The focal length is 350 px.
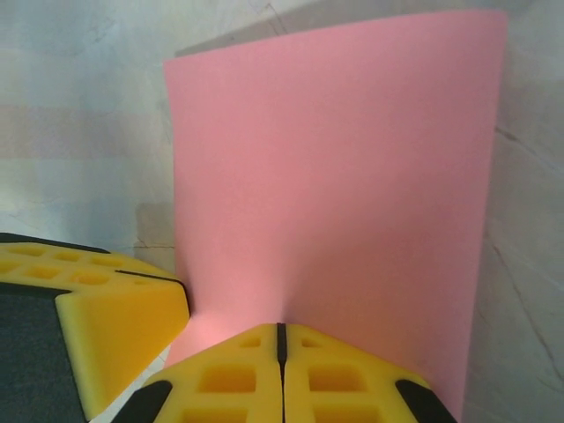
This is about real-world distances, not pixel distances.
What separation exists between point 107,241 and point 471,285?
0.139 meters

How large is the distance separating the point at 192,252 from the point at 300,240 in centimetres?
4.4

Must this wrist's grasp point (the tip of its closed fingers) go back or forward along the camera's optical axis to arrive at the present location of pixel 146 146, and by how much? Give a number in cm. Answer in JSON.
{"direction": "forward", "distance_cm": 2.9}

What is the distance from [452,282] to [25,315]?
97 millimetres

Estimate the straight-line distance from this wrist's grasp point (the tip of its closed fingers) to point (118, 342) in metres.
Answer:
0.045

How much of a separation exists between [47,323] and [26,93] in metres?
0.150

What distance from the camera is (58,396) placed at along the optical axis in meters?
0.088

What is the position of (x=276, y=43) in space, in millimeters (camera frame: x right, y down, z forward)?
(0, -41, 84)

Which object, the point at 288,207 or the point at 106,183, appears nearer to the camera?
the point at 288,207

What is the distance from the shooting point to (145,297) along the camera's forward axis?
10.3cm

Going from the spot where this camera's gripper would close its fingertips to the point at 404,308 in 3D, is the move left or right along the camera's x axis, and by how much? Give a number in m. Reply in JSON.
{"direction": "right", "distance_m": 0.026}

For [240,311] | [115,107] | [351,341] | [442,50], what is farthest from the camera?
[115,107]

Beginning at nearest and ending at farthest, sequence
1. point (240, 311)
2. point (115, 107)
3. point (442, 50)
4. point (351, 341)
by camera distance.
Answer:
point (442, 50), point (351, 341), point (240, 311), point (115, 107)

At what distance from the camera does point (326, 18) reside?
75mm

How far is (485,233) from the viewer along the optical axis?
63mm

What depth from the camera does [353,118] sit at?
0.075 m

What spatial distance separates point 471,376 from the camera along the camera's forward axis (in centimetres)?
6.8

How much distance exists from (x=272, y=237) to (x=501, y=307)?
0.053 m

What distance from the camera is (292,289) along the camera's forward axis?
9.2 cm

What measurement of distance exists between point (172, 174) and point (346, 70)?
67mm

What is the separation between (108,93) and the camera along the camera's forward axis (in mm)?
132

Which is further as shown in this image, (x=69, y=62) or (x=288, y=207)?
(x=69, y=62)

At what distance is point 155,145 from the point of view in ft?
0.390

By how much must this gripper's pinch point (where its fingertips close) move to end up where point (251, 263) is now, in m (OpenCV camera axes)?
(-0.009, -0.021, 0.006)

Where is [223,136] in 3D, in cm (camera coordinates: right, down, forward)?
(-1.6, -2.2, 9.9)

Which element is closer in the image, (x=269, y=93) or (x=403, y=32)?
(x=403, y=32)

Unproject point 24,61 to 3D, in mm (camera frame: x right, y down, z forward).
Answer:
(-129, -77, 174)
